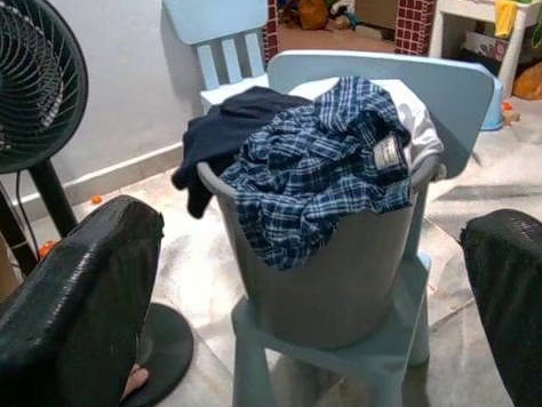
<question>Quick one: the cloth located at (x=326, y=161) narrower than 500 mm?</question>
<answer>Yes.</answer>
<question>Horizontal direction for moving the cloth located at (x=326, y=161) to the white garment located at (x=413, y=112)? (left/right)</question>
<answer>Right.</answer>
<question>How should the cloth located at (x=326, y=161) be displaced, using the camera's left/right, up/down and forward/back directions, so that it sits where the black garment located at (x=214, y=137) is? Measure in millimetres.</question>
<answer>141 mm left; 43 mm up; 108 mm forward.</answer>
